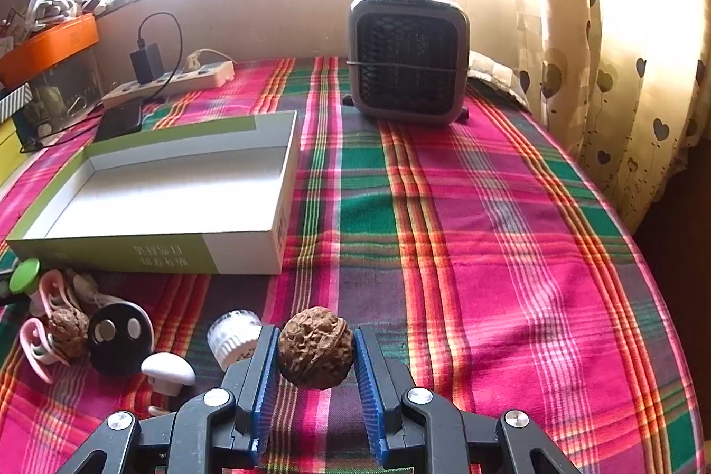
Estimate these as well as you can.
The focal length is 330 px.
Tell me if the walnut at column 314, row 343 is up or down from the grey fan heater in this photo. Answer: down
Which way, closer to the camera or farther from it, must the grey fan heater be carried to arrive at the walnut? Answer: closer
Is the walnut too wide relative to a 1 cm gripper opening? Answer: Yes
